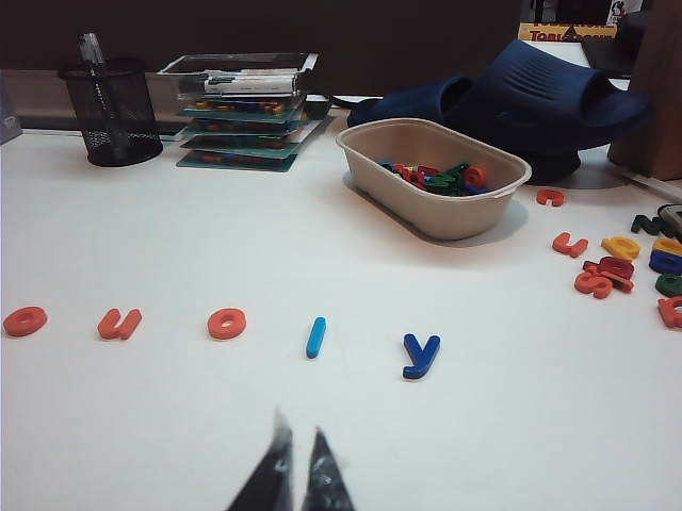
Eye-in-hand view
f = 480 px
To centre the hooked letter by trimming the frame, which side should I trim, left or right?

right

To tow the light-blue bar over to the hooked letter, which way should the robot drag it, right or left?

left

